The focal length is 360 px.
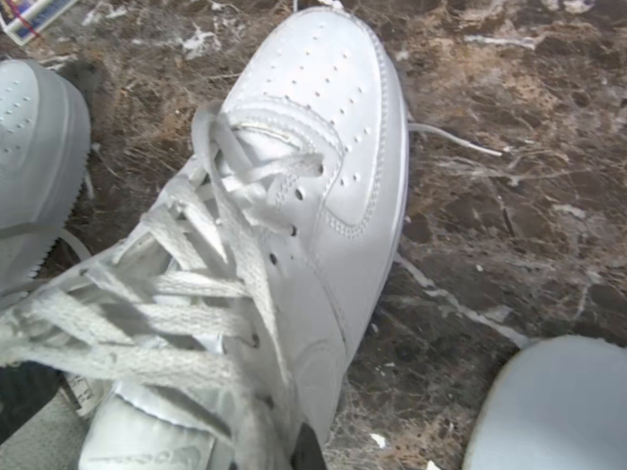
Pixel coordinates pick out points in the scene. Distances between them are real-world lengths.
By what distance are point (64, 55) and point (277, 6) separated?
189mm

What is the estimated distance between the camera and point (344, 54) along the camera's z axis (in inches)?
7.07

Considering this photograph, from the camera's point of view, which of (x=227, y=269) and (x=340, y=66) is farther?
(x=340, y=66)

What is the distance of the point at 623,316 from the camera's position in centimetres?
20.4

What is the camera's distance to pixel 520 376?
0.192 m

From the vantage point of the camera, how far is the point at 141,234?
108 millimetres

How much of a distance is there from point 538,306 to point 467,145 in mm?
95

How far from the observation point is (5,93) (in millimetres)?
214

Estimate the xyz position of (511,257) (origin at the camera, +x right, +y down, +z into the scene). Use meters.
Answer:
(0.109, 0.012, 0.215)

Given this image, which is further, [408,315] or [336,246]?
[408,315]

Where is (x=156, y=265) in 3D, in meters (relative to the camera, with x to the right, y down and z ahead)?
(-0.048, 0.009, 0.104)

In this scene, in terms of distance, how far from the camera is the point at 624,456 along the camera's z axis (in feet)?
0.571

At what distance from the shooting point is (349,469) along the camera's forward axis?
19.4 centimetres

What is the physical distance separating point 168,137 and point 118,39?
0.107 meters

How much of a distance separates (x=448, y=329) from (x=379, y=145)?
105 mm

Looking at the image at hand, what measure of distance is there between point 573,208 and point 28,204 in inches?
13.02

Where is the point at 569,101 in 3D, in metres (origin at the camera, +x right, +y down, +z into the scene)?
(0.152, -0.075, 0.236)

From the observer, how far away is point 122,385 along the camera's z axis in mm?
99

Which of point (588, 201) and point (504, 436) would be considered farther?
point (588, 201)

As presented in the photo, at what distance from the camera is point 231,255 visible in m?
0.105

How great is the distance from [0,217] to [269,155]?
7.17 inches

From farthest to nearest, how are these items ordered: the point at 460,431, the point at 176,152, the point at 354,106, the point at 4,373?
the point at 176,152 > the point at 460,431 > the point at 354,106 > the point at 4,373

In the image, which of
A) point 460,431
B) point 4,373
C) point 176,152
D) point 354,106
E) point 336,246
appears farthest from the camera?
point 176,152
